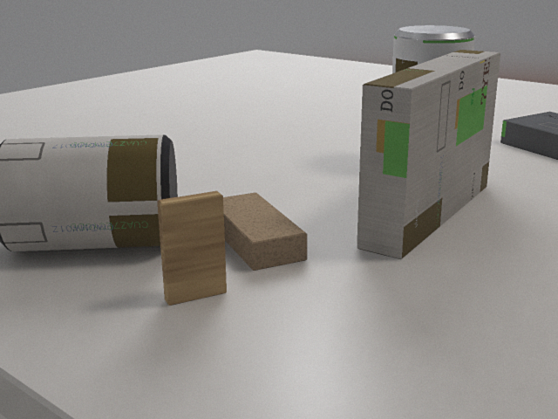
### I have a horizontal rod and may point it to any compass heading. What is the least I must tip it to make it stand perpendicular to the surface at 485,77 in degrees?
0

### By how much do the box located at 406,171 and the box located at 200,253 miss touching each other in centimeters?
10

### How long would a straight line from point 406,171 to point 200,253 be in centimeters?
14

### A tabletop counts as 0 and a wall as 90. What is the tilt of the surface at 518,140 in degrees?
90

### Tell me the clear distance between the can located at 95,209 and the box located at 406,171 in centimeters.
12

